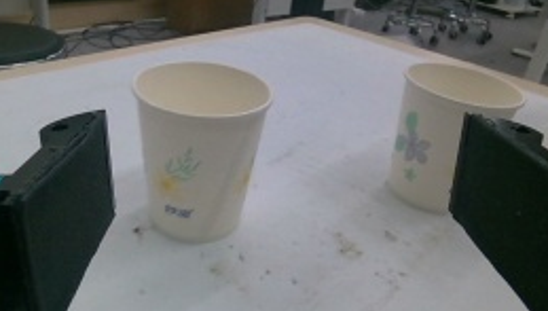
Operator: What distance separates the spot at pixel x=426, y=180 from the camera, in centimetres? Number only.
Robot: 29.5
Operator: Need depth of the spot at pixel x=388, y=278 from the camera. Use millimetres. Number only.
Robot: 246
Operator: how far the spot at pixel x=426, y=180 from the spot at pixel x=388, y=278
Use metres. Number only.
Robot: 0.078
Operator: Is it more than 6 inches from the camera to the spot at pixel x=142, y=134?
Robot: yes
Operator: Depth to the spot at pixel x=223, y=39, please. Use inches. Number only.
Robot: 23.0
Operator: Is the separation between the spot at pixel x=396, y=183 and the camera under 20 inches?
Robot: yes
